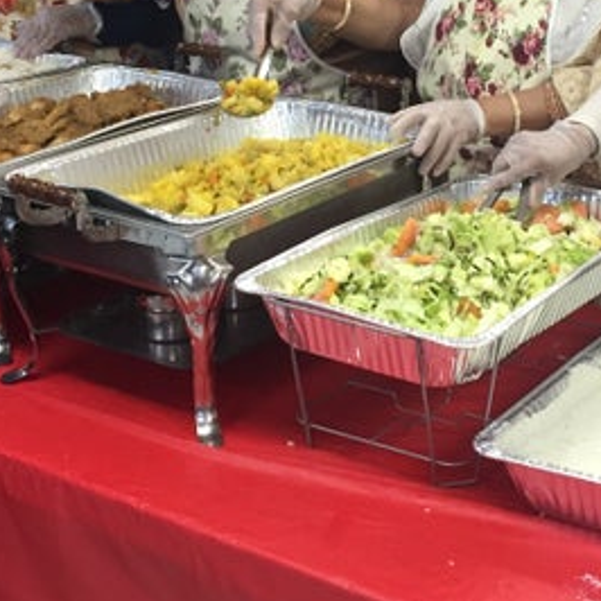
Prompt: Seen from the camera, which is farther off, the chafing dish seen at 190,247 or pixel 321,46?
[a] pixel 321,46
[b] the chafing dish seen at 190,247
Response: a

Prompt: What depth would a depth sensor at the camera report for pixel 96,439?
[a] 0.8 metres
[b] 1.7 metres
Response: b

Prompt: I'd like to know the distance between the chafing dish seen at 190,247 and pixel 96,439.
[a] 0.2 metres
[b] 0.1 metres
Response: a

